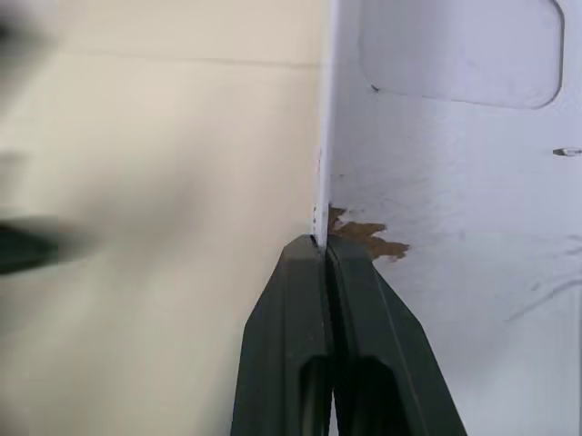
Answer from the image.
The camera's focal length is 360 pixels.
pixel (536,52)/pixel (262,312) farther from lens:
Pixel (536,52).
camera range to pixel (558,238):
12.7 cm.
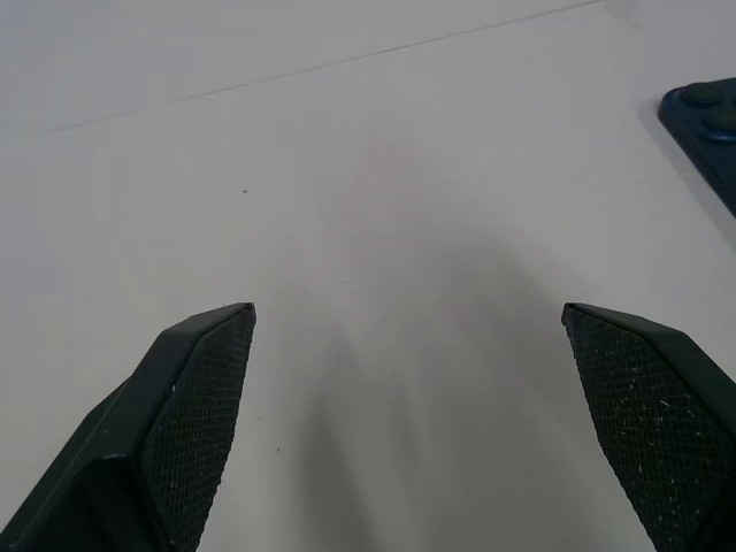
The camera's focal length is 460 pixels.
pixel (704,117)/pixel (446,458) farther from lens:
Pixel (704,117).
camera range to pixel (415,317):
15.2 cm.
